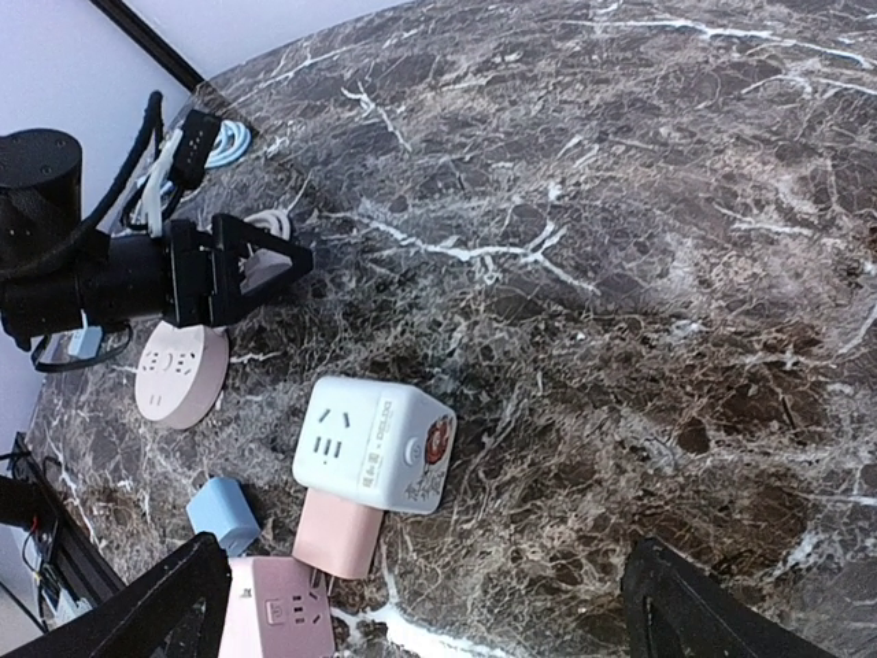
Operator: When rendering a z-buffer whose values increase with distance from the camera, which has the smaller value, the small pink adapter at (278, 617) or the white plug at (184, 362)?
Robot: The small pink adapter
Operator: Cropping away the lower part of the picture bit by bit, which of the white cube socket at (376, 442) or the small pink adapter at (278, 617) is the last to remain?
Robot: The white cube socket
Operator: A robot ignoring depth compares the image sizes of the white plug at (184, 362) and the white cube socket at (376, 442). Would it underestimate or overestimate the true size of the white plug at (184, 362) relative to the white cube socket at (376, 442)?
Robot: Underestimate
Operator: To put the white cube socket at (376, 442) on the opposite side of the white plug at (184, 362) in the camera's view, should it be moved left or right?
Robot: Left
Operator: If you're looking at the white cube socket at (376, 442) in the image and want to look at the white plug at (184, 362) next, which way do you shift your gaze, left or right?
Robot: Left
